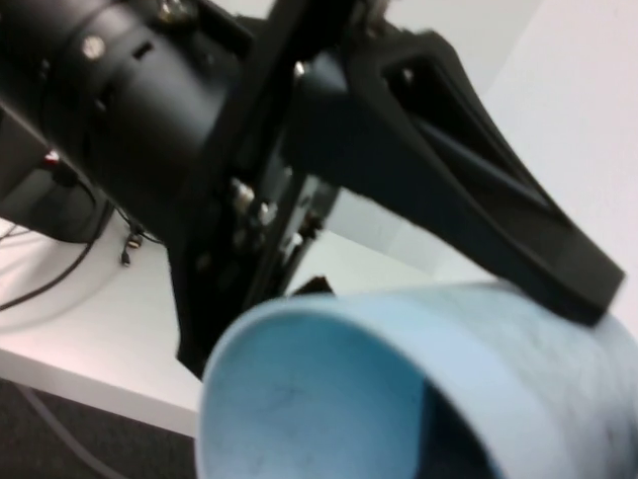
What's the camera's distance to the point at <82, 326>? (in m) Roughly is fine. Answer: 0.69
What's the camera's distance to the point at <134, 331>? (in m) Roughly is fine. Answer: 0.73
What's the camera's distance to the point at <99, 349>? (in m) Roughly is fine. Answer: 0.68
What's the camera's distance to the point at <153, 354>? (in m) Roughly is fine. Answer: 0.71
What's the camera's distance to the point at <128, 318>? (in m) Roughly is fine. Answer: 0.74
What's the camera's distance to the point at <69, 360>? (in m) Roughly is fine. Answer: 0.64
